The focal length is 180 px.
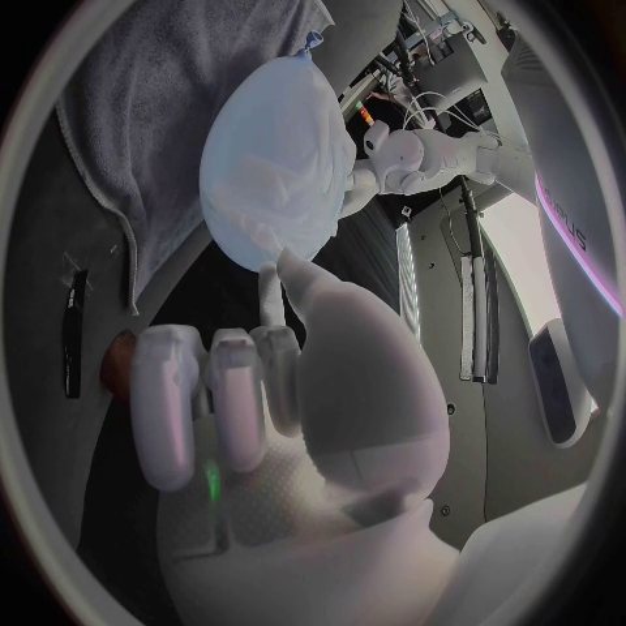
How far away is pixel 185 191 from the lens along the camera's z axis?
0.162 meters

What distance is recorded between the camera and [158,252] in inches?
6.94

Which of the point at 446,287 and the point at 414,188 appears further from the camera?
the point at 446,287

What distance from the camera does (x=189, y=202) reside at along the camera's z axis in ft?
0.609

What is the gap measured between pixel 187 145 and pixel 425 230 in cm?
244.1

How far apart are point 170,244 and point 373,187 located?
34.9cm

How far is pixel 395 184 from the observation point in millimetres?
281

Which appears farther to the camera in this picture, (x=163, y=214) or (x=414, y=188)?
(x=414, y=188)

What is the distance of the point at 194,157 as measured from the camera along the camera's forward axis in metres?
0.138

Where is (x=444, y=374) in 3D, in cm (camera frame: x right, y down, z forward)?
(102.9, 37.8, 105.9)

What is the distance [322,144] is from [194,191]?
0.176m

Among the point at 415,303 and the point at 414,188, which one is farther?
the point at 415,303

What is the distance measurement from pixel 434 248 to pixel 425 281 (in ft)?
1.212

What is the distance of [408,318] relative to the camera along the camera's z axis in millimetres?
1556

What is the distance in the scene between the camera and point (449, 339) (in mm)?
1127

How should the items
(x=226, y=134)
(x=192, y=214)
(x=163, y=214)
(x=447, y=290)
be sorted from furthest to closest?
(x=447, y=290) > (x=192, y=214) > (x=163, y=214) > (x=226, y=134)

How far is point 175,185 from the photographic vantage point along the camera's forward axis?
13.8 centimetres

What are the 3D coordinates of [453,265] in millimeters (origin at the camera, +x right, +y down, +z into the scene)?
(1398, -365, 1323)

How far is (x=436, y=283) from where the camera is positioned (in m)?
1.438

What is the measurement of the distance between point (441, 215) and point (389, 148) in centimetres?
219.7

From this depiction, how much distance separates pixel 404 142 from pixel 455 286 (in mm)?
1535

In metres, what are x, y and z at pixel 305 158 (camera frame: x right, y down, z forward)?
(-0.002, -0.097, 0.117)

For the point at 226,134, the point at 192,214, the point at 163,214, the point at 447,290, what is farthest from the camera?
the point at 447,290
